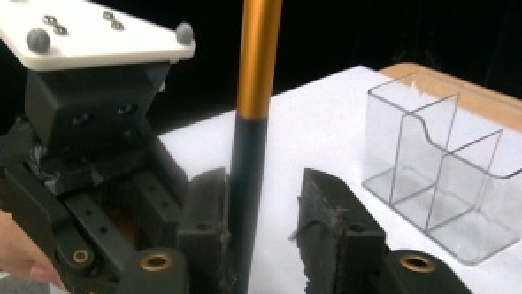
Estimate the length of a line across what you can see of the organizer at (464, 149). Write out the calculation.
Actual size ≈ 11.8 cm
Edge pixels: (416, 226), (480, 90)
Size in pixels = √((480 − 416)² + (226 − 90)²) = 150 px
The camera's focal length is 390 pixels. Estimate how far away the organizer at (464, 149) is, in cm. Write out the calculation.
Distance = focal length × actual size / size in pixels = 390 × 11.8 / 150 = 30.7 cm
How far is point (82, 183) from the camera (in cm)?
16.2
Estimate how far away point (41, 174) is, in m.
0.155
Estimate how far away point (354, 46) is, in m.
1.534
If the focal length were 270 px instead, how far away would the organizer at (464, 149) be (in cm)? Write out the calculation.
Distance = focal length × actual size / size in pixels = 270 × 11.8 / 150 = 21.2 cm
